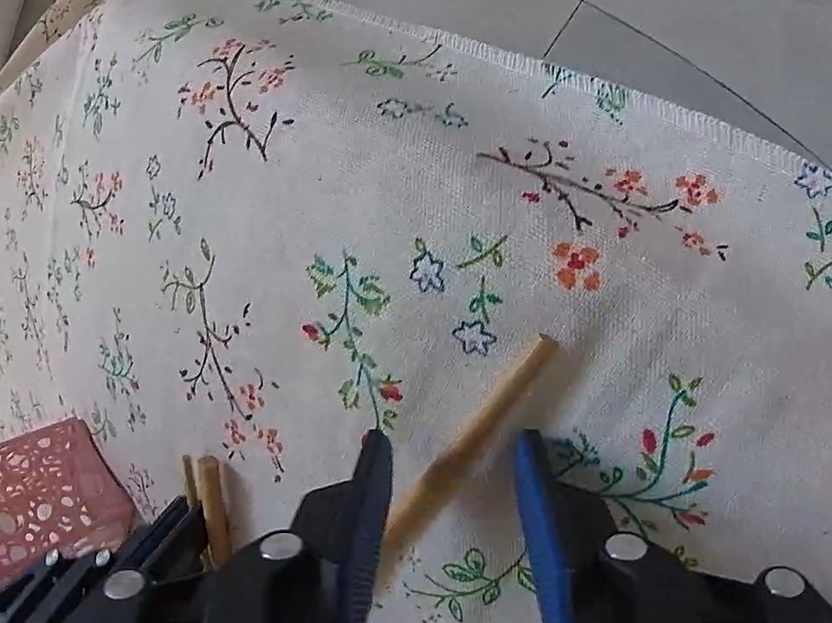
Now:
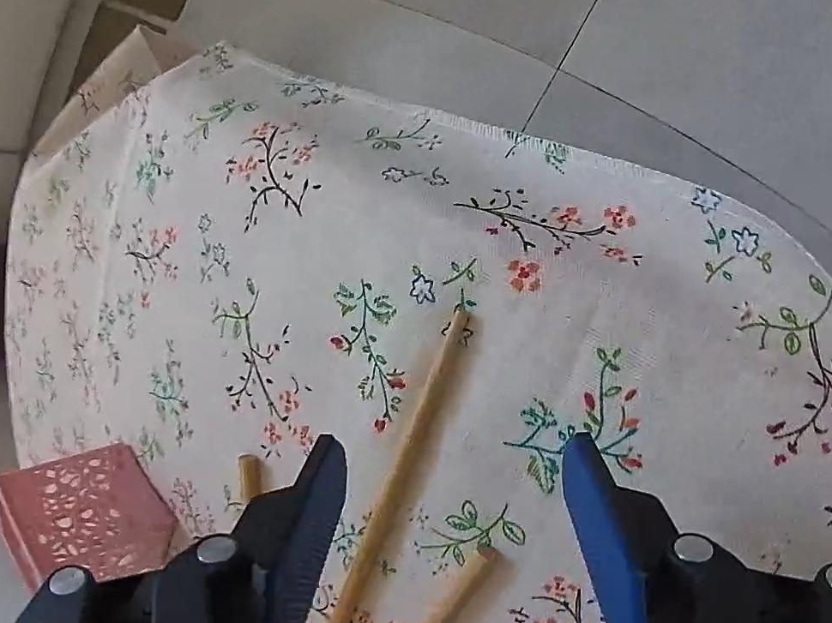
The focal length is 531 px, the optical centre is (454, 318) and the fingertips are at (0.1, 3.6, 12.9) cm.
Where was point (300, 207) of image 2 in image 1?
[266, 149]
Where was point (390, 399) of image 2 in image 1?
[382, 413]
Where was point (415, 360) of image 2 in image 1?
[416, 366]
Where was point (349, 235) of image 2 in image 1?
[329, 189]
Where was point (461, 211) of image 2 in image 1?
[485, 165]
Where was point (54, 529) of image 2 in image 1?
[0, 523]
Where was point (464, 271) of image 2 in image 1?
[489, 251]
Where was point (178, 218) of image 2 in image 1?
[125, 160]
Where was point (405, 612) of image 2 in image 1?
out of view
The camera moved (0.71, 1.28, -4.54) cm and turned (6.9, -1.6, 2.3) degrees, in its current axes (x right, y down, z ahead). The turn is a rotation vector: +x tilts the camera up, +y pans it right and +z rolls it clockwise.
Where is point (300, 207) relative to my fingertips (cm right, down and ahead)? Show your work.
In image 1: (266, 149)
Lens distortion: too large to triangulate
Estimated depth ≈ 18.1 cm
Right of the camera ≈ -5.5 cm
Down from the camera ≈ -4.0 cm
From the fingertips = (right, down, depth) - fingertips = (-5.5, -4.0, 18.1) - (0.1, 3.6, 12.9) = (-5.6, -7.6, 5.2) cm
Is that point where the fingertips would close? no
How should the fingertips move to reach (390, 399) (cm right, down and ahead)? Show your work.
In image 1: (382, 413)
Lens distortion: small
With the camera's turn undone = (382, 413) rotated by (-6.9, 1.6, -2.3) degrees = (400, 483)
Shift in y = 483 - 399 = 84 px
Pixels from centre = 483 - 318 = 165 px
Depth = (focal length · move down - pixels from centre · move ahead) / shift = (531 · 1.28 - 165 · (-4.54)) / 84 = (679.68 - (-749.1)) / 84 = 1428.78 / 84 = 17.0 cm
Right of the camera = (x - centre x) · depth / focal length = (390 - 454) · 17.0 / 531 = -2.0 cm
Down from the camera = (y - centre y) · depth / focal length = (399 - 318) · 17.0 / 531 = 2.6 cm
From the fingertips = (right, down, depth) - fingertips = (-2.0, 2.6, 17.0) - (0.1, 3.6, 12.9) = (-2.1, -1.0, 4.1) cm
Is that point where the fingertips would close? no
